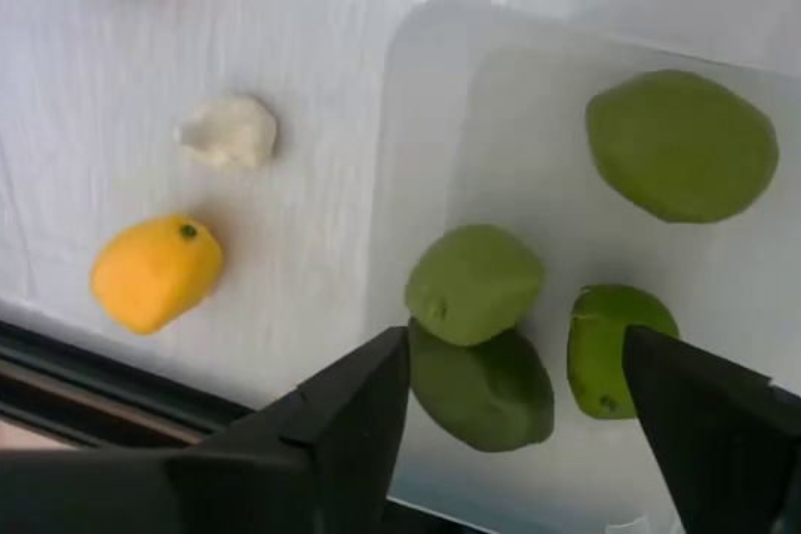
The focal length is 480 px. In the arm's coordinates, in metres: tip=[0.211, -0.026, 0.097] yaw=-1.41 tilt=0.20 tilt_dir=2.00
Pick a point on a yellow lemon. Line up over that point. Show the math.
Yellow lemon: pixel (159, 264)
Spot straight below the gripper: (543, 216)
Error right in the picture: about -0.183 m
Error up in the picture: about -0.026 m
Picture right, in the arm's axes = (cos(yaw), sin(yaw)) = (cos(-1.41), sin(-1.41)) = (0.160, -0.987)
Picture up, in the arm's axes = (-sin(yaw), cos(yaw)) = (0.987, 0.160)
Move = error right * picture right + error up * picture up = -0.183 * (0.160, -0.987) + (-0.026) * (0.987, 0.160) = (-0.055, 0.176) m
Goal = tip + move = (0.211, -0.026) + (-0.055, 0.176) = (0.156, 0.150) m
Length of the move = sqrt((-0.055)^2 + 0.176^2) = 0.184 m
Lined up before the move (within 0.02 m)? 0.184 >= 0.02, so no
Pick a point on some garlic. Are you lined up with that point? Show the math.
Garlic: pixel (227, 134)
Spot straight below the gripper: (543, 216)
Error right in the picture: about -0.143 m
Error up in the picture: about 0.034 m
Picture right, in the arm's axes = (cos(yaw), sin(yaw)) = (cos(-1.41), sin(-1.41)) = (0.160, -0.987)
Picture up, in the arm's axes = (-sin(yaw), cos(yaw)) = (0.987, 0.160)
Move = error right * picture right + error up * picture up = -0.143 * (0.160, -0.987) + 0.034 * (0.987, 0.160) = (0.011, 0.147) m
Goal = tip + move = (0.211, -0.026) + (0.011, 0.147) = (0.222, 0.121) m
Length of the move = sqrt(0.011^2 + 0.147^2) = 0.147 m
Lined up (within 0.02 m)? 0.147 >= 0.02, so no
